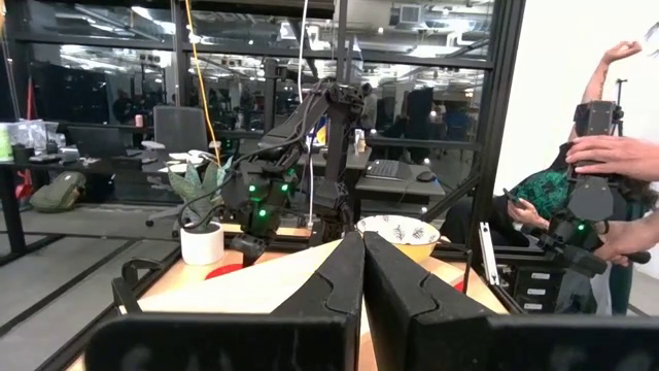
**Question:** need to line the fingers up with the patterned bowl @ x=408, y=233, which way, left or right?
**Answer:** Right

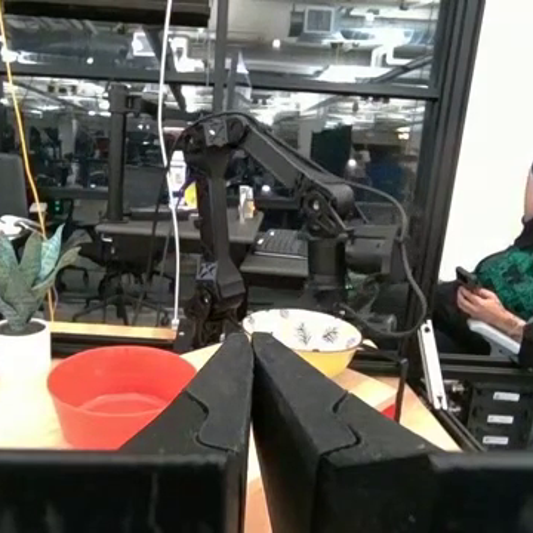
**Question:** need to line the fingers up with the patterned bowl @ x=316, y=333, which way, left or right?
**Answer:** Right

